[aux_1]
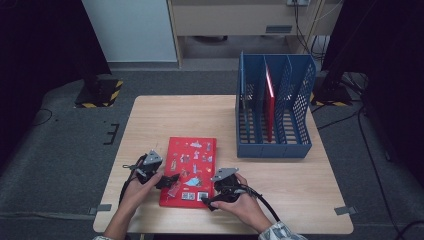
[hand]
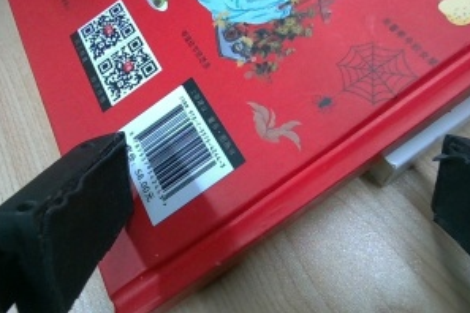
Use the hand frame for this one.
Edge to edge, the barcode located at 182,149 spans 0.6 in.
